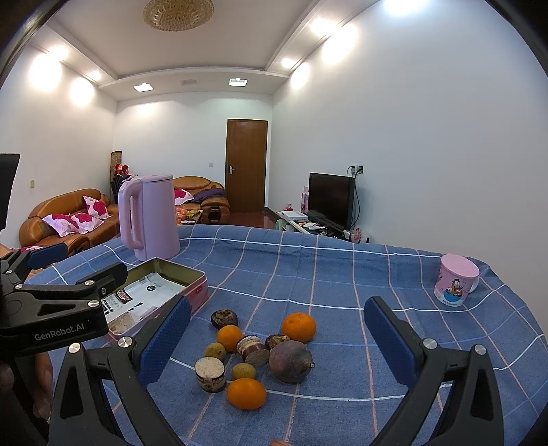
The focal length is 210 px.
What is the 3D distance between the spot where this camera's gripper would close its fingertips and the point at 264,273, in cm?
33.2

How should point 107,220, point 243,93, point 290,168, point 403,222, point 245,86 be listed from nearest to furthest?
point 403,222
point 107,220
point 290,168
point 245,86
point 243,93

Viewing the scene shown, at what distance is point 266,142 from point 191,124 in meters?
1.658

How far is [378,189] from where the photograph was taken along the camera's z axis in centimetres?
145.6

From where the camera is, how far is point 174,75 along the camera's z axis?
102.49 inches

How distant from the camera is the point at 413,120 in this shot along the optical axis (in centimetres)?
101.1

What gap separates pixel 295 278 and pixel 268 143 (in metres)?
4.357

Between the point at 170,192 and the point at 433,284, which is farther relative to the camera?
the point at 170,192

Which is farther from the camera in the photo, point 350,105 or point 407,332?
point 350,105

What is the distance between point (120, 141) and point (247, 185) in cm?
309.6

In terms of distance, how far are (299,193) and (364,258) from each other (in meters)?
2.585

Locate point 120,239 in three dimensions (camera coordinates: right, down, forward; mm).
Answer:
(-478, 10, 516)

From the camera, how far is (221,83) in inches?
129.29

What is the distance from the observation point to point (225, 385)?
0.184 meters

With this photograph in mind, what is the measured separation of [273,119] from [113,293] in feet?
14.584

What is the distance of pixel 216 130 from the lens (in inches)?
151.64

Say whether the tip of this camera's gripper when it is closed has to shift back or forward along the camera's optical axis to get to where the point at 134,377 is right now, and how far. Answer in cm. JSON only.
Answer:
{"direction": "back", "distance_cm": 8.7}

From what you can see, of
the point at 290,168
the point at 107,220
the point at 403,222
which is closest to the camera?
the point at 403,222

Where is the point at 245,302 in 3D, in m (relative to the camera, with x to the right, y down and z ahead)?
(-0.052, 0.114, 0.347)

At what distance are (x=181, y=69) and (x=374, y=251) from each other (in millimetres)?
3975

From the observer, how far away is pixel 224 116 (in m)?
3.815

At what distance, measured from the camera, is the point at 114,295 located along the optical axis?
292mm

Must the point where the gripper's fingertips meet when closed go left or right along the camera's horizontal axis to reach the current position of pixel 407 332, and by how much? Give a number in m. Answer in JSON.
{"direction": "right", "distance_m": 0.053}

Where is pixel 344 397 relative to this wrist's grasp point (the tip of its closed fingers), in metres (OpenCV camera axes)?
(0.074, 0.141, 0.043)

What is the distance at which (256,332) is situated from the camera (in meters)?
0.279

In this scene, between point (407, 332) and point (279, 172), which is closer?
point (407, 332)

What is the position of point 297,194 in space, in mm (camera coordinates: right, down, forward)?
(309, -609, 3013)
